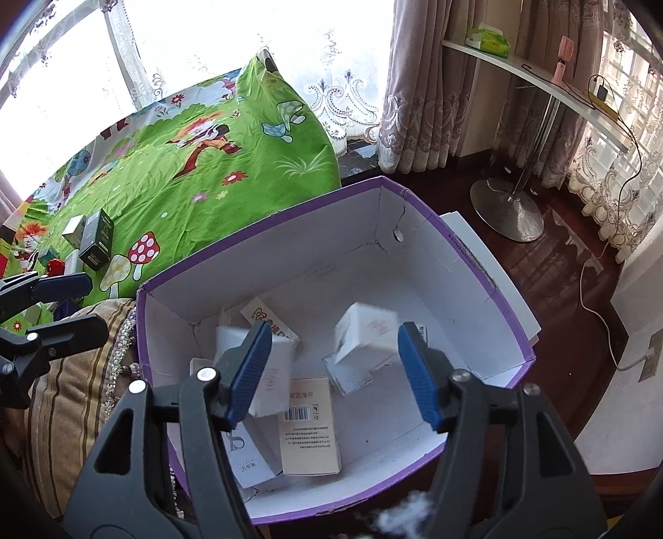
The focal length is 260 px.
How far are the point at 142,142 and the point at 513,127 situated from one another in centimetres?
163.1

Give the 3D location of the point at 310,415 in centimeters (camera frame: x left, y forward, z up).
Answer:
(2.3, 19.4, -13.9)

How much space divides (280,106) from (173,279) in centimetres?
28.6

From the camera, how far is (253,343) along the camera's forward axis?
0.095 meters

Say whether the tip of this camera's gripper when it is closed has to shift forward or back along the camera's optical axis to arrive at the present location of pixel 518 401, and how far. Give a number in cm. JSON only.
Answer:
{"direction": "back", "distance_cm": 7.2}

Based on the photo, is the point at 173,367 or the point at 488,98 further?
the point at 488,98

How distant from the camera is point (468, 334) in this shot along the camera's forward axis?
0.764ft

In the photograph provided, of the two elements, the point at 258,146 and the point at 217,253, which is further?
the point at 258,146

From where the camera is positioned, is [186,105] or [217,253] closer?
[217,253]

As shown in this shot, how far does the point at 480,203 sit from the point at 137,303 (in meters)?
1.257

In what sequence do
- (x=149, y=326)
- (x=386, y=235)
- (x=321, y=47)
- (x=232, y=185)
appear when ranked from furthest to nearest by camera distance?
(x=321, y=47) → (x=386, y=235) → (x=232, y=185) → (x=149, y=326)

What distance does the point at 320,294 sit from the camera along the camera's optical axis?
314mm

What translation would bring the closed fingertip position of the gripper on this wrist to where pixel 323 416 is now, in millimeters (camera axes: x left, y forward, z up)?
(12, 64, -103)

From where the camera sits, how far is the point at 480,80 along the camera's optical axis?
2.535 feet

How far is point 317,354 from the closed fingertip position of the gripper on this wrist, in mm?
158

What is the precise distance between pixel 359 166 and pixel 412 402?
1.001 m

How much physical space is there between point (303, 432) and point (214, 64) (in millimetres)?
868

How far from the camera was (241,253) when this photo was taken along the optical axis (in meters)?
0.251

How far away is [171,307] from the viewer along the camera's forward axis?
24.6 cm

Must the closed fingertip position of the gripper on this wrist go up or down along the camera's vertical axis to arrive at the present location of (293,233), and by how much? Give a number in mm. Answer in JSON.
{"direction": "up", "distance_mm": 62}

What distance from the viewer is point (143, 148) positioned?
0.432 metres

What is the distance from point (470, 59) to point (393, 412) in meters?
1.139

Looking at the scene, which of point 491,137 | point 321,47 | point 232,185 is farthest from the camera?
point 491,137

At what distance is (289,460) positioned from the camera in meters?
0.169

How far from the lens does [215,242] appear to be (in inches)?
8.92

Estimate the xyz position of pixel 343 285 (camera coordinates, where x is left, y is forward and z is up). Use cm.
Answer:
(-0.9, 32.0, -3.4)

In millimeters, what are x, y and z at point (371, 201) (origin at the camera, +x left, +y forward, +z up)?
(-41, 285, 64)
